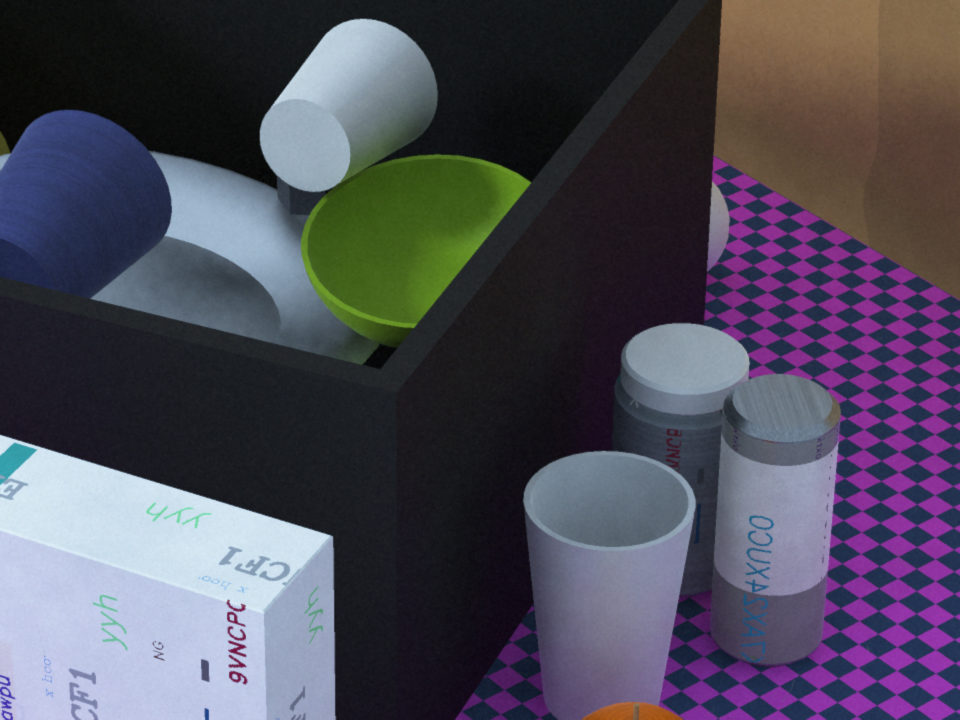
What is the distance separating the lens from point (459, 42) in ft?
6.045

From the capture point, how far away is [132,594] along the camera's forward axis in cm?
139.3

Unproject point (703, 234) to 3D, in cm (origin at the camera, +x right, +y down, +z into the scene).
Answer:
(11.5, -6.5, 184.8)

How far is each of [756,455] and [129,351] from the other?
0.291 m

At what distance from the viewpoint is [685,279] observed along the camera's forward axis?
1836 millimetres

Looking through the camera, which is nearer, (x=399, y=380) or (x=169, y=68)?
(x=399, y=380)

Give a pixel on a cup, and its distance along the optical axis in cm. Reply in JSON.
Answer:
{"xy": [79, 203], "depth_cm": 166.1}

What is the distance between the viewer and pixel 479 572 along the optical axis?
1.625m

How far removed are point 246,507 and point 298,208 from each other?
316 mm

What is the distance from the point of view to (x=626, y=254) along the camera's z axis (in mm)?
1728

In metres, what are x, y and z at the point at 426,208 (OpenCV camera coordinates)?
(-0.027, -0.075, 1.782)

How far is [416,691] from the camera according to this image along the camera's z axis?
157.9cm

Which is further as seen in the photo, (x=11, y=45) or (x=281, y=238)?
(x=11, y=45)

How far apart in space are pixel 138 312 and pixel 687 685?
1.080 ft

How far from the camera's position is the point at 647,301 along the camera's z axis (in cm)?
178.0

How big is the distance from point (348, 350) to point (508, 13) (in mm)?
209

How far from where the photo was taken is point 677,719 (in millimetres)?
1550

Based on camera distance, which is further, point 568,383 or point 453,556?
point 568,383
